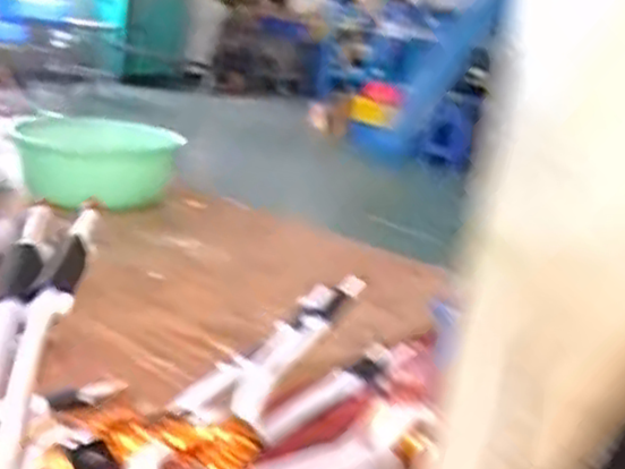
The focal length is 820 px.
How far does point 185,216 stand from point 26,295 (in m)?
1.132

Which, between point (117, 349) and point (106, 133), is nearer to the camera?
point (117, 349)

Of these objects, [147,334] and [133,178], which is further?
[133,178]

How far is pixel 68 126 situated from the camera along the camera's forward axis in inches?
60.22

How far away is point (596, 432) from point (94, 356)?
81.1 centimetres

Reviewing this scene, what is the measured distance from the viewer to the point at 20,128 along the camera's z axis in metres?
1.539

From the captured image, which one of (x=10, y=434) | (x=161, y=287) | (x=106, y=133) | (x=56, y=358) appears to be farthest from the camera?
(x=106, y=133)

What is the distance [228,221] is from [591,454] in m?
1.318

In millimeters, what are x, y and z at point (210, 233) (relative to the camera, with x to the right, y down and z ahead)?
(-175, -1, 1396)

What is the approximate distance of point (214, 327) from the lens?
3.400ft

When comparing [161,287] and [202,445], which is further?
[161,287]

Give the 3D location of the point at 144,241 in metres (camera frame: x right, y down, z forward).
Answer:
(-0.265, 0.012, 1.285)

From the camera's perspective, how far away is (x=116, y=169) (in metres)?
1.354

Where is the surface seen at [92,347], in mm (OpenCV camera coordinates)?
(-234, 120, 864)

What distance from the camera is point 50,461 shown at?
567 millimetres

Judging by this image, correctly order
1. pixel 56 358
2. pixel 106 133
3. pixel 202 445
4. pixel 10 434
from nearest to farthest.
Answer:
pixel 10 434
pixel 202 445
pixel 56 358
pixel 106 133

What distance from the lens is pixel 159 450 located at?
464 mm

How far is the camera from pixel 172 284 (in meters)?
1.054

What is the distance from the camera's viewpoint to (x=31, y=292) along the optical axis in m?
0.297

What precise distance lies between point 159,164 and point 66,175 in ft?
0.505

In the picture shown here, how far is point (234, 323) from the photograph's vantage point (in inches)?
41.14

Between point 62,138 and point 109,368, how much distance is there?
76.8 centimetres

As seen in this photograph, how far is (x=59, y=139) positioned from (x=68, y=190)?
0.691 feet
